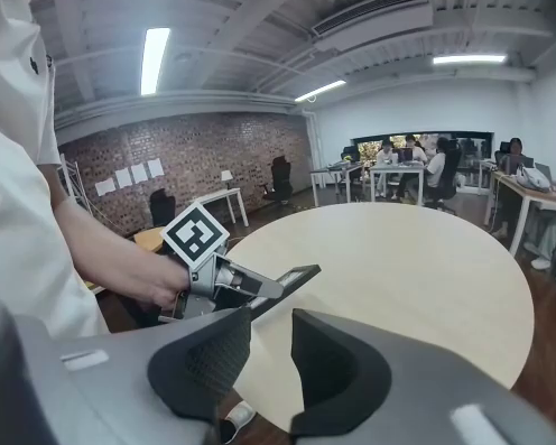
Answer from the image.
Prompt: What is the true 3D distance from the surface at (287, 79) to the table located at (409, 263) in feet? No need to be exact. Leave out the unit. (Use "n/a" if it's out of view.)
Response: 11

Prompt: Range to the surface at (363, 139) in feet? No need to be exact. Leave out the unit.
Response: 12

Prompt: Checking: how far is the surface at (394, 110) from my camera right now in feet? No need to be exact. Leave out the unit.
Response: 9

